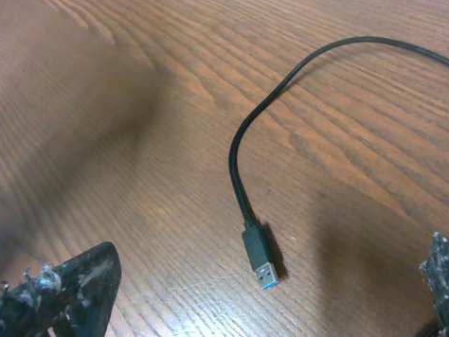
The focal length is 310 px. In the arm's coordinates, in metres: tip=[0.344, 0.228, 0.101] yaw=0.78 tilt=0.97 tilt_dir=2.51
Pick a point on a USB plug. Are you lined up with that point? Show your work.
USB plug: at (254, 234)
Spot straight below the gripper: (306, 308)
Gap right in the picture ≈ -0.030 m
Gap up in the picture ≈ 0.044 m
Picture right, in the arm's axes = (cos(yaw), sin(yaw)) = (cos(0.78), sin(0.78)) = (0.711, 0.703)
Picture up, in the arm's axes = (-sin(yaw), cos(yaw)) = (-0.703, 0.711)
Move = gap right × picture right + gap up × picture up = -0.030 × (0.711, 0.703) + 0.044 × (-0.703, 0.711) = (-0.052, 0.010) m
Target = tip + move = (0.344, 0.228) + (-0.052, 0.010) = (0.292, 0.238) m
Distance to move = √((-0.052)² + 0.010²) = 0.053 m
Lined up (within 0.02 m)? 0.053 ≥ 0.02, so no
